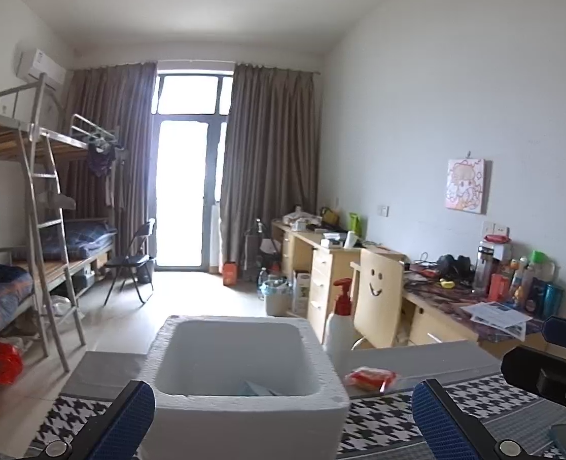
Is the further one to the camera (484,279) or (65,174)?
(65,174)

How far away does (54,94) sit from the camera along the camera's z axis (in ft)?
9.17

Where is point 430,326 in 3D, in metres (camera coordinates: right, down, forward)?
(0.530, 0.326, 0.989)

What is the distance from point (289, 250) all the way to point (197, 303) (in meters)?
1.01

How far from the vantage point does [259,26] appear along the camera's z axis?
3.15 metres

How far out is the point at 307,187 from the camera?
3.96 meters

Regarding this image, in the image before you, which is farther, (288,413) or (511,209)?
(511,209)

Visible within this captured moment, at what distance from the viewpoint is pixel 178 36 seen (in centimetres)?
327.9

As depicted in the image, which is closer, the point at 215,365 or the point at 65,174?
the point at 215,365

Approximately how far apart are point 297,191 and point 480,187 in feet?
8.78

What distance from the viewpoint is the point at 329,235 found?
83.27 inches

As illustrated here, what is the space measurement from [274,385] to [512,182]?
1472 mm

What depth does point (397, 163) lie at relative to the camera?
2.23m

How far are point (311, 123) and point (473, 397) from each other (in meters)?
3.83

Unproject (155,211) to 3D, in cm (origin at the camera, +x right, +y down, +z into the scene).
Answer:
(-157.3, -27.3, 367.1)

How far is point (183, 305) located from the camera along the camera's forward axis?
107.20 inches

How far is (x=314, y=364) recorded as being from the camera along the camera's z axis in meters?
0.26

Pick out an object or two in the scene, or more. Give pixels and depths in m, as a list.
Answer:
- small red packet (370, 378): 0.473 m
